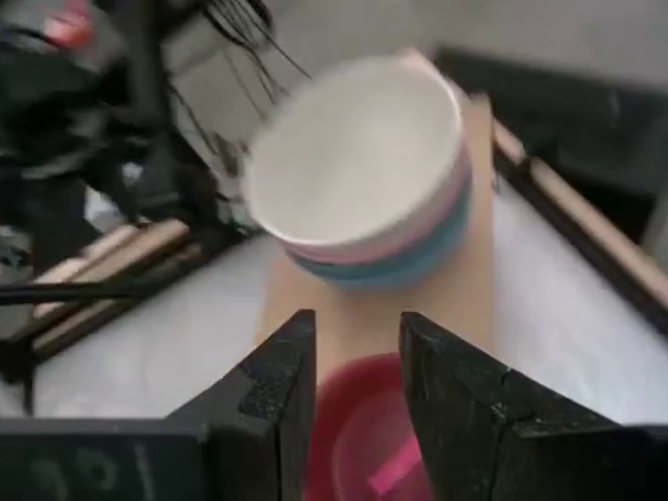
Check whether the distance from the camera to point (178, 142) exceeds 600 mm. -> No
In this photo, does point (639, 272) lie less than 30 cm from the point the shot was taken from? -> No
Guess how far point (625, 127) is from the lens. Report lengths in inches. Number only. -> 34.1
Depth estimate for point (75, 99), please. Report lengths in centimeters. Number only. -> 33.4
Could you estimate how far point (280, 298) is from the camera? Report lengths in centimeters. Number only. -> 42.6
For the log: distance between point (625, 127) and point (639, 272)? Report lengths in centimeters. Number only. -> 54.1
